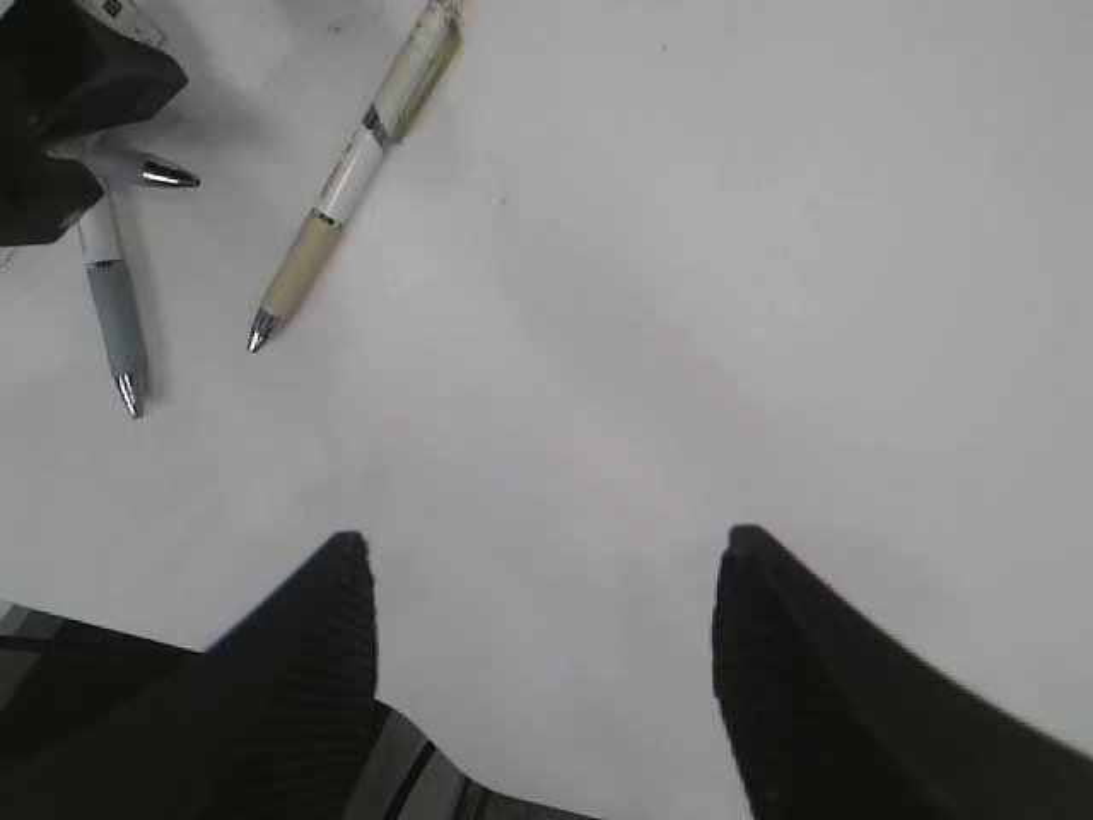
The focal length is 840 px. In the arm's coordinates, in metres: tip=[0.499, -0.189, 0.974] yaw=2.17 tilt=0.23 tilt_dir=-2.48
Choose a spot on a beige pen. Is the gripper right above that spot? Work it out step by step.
Beige pen: at (350, 180)
Where the gripper would land: (538, 346)
Offset right in the picture: about -0.064 m
Offset up in the picture: about 0.058 m
Picture right, in the arm's axes = (cos(yaw), sin(yaw)) = (cos(2.17), sin(2.17)) = (-0.564, 0.826)
Picture up, in the arm's axes = (-sin(yaw), cos(yaw)) = (-0.826, -0.564)
Move = offset right * picture right + offset up * picture up = -0.064 * (-0.564, 0.826) + 0.058 * (-0.826, -0.564) = (-0.012, -0.086) m
New position = tip + move = (0.499, -0.189) + (-0.012, -0.086) = (0.487, -0.275) m
Distance to move = sqrt((-0.012)^2 + (-0.086)^2) = 0.087 m
Lined up (within 0.02 m)? 0.087 >= 0.02, so no
